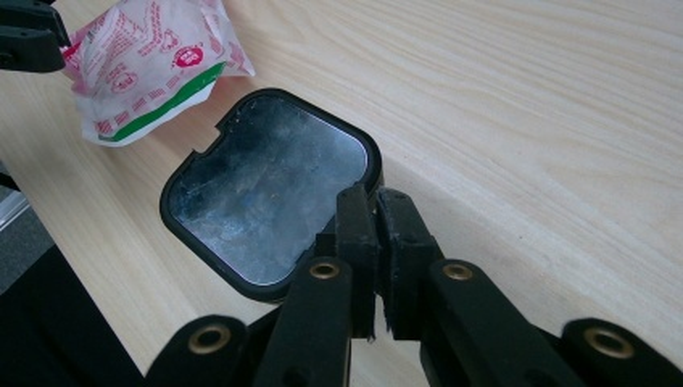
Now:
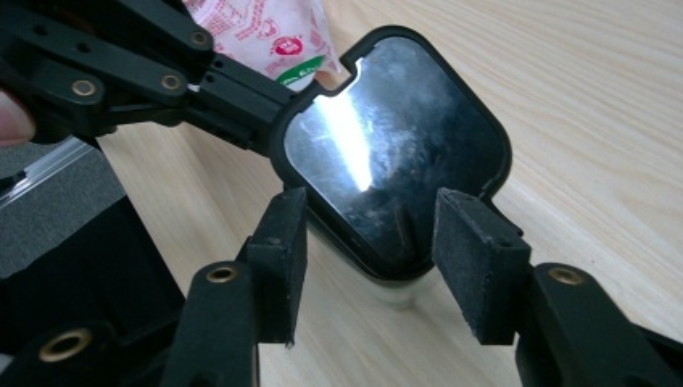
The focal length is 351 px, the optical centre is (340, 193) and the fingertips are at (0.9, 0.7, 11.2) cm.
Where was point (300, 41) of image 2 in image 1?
[201, 49]
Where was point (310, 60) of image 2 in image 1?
[211, 68]
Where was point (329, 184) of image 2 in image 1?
[199, 223]
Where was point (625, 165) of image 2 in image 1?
[547, 131]
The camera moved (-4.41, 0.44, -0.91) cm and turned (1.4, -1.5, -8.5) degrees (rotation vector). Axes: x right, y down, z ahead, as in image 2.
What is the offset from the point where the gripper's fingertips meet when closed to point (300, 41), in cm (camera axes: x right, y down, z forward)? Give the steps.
Match in image 1: (201, 49)
Lens distortion: small
Corrected for the turn = (201, 49) rotated by (-1.4, 1.5, 8.5) degrees = (234, 42)
Disparity in x = 234 - 300 = -66 px
Pixels from centre = 234 - 340 = -106 px
Depth = (focal length * move right - pixels from centre * move ahead) / disparity = (351 * (-4.41) - (-106) * (-0.91)) / (-66) = (-1547.91 - 96.46) / (-66) = -1644.37 / (-66) = 24.9 cm
Right of the camera = (x - centre x) * depth / focal length = (300 - 340) * 24.9 / 351 = -2.8 cm
Down from the camera = (y - centre y) * depth / focal length = (41 - 193) * 24.9 / 351 = -10.8 cm
Offset = (right, down, depth) - fingertips = (-2.8, -10.8, 24.9) - (0.9, 0.7, 11.2) = (-3.7, -11.5, 13.7) cm
Between the fingers? no
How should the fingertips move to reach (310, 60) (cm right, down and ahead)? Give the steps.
Match in image 1: (211, 68)
Lens distortion: small
Corrected for the turn = (211, 68) rotated by (-1.4, 1.5, 8.5) degrees = (241, 62)
Disparity in x = 241 - 310 = -69 px
Pixels from centre = 241 - 340 = -99 px
Depth = (focal length * move right - pixels from centre * move ahead) / disparity = (351 * (-4.41) - (-99) * (-0.91)) / (-69) = (-1547.91 - 90.09) / (-69) = -1638 / (-69) = 23.7 cm
Right of the camera = (x - centre x) * depth / focal length = (310 - 340) * 23.7 / 351 = -2.0 cm
Down from the camera = (y - centre y) * depth / focal length = (60 - 193) * 23.7 / 351 = -9.0 cm
Offset = (right, down, depth) - fingertips = (-2.0, -9.0, 23.7) - (0.9, 0.7, 11.2) = (-2.9, -9.7, 12.5) cm
Between the fingers? no
